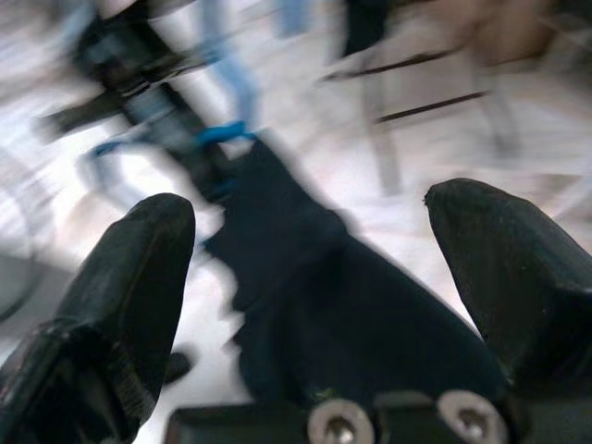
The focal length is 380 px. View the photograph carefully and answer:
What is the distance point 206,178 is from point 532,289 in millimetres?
195

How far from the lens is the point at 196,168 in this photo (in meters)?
0.228

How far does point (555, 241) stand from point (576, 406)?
2.7cm

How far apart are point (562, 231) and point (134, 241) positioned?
8.1cm

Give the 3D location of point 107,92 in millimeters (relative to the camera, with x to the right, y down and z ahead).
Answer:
(-108, -71, 214)

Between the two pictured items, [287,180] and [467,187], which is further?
[287,180]

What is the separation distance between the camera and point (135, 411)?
66 millimetres

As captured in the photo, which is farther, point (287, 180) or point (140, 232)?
point (287, 180)

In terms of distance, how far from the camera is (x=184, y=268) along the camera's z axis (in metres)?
0.089

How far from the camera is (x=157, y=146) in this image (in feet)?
0.752

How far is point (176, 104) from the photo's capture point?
228 millimetres

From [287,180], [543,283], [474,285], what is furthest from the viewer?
[287,180]

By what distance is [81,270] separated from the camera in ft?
0.215

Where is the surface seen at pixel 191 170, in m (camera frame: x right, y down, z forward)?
(-0.064, -0.028, 0.229)

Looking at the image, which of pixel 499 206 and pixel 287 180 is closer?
pixel 499 206

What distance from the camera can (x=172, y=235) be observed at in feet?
0.259

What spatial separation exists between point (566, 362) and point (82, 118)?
0.243 metres

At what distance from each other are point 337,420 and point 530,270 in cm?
4.1

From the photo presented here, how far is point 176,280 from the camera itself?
0.268 feet

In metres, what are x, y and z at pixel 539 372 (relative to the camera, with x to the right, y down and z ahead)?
(0.043, 0.027, 0.065)

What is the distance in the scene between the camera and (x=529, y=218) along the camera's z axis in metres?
0.071

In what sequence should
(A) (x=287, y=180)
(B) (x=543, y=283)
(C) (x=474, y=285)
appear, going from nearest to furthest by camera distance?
(B) (x=543, y=283) < (C) (x=474, y=285) < (A) (x=287, y=180)
